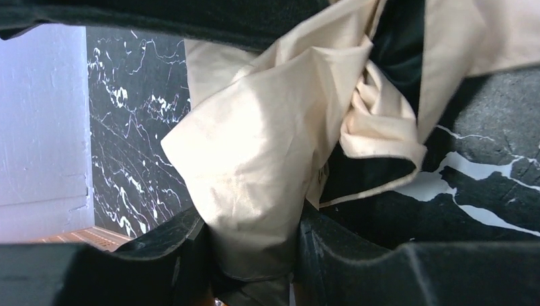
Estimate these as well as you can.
What's the range from the camera to the spot at (215, 94)?

90 mm.

how far is it the spot at (76, 296) to the spot at (484, 228)

111 mm.

Does the spot at (364, 103) fall at a range of less than 220 mm from the camera? True or false?

True.

Give me the depth of the spot at (472, 101).

94 mm.

